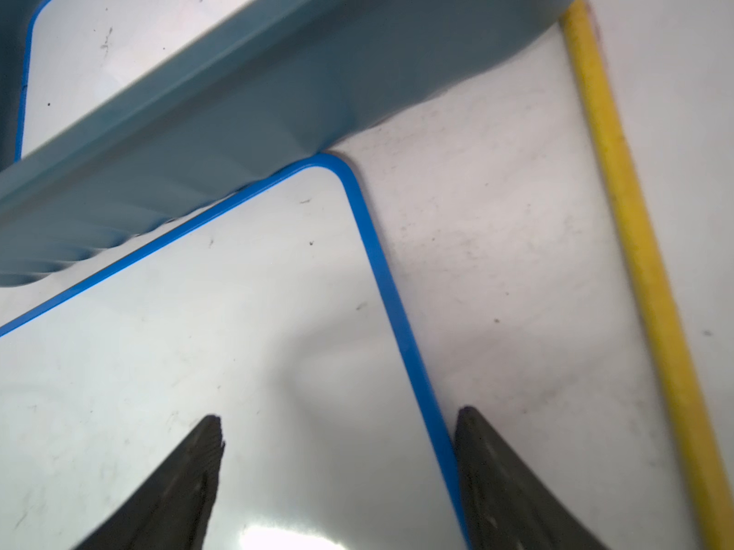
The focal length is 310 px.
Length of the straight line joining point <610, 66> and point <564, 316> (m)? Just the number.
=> 0.079
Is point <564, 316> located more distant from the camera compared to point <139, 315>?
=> No.
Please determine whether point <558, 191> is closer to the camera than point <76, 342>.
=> Yes.
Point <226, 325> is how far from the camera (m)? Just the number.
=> 0.129
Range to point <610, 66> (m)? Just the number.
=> 0.110
